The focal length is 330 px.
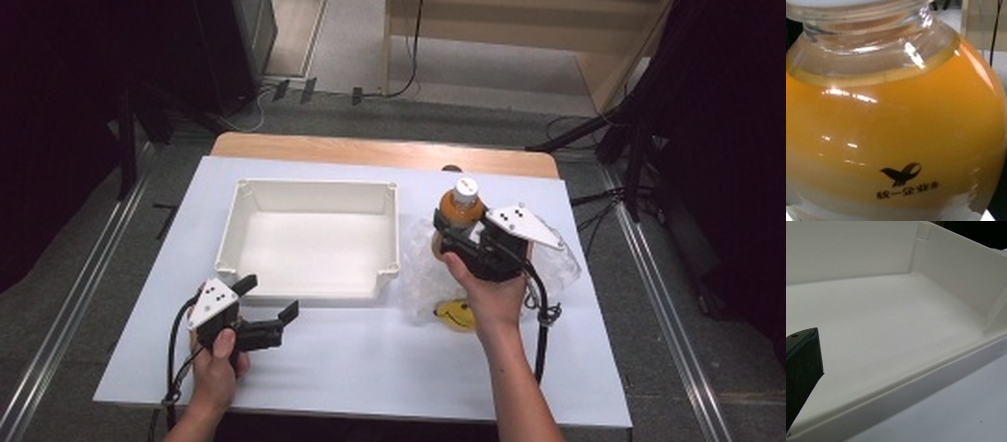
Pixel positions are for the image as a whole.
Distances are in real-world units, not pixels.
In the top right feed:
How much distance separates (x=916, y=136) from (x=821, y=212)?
0.086 ft

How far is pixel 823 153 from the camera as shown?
63 mm

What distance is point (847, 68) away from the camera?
67 mm

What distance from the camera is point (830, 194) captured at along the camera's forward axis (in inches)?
2.55

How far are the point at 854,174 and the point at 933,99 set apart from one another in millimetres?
21

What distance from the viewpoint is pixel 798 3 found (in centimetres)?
6.5

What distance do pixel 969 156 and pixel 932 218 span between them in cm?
1.6

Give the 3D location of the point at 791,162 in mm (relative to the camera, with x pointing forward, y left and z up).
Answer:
(67, 22, -11)

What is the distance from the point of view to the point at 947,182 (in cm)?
6.7

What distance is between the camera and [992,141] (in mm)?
72

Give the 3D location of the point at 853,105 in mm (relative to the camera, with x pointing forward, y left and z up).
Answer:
(63, 8, 1)

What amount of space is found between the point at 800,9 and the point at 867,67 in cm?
1.8

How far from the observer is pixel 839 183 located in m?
0.06

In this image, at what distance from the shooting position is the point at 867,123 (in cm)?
6.3
